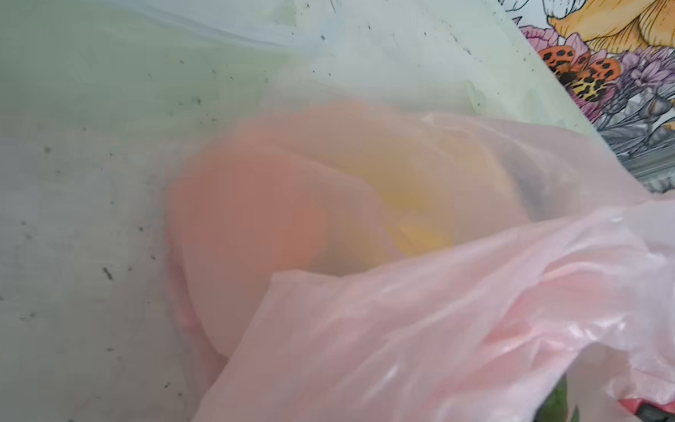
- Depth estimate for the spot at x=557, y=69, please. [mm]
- Around 541mm
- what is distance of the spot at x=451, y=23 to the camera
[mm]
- Around 365mm
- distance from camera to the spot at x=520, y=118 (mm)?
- Around 403mm
